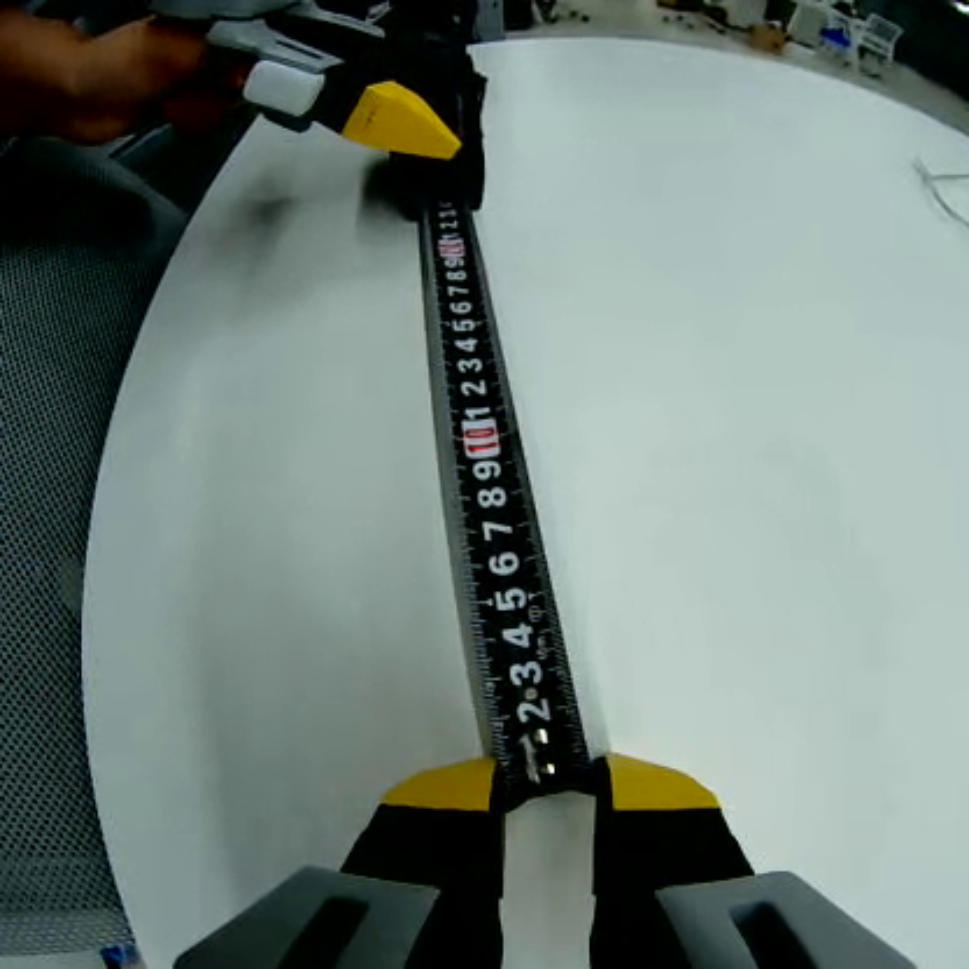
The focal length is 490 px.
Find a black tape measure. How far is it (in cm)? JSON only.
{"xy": [522, 672], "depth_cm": 11.2}
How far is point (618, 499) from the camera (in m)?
0.146
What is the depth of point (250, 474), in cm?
15.1
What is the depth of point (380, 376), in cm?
16.3
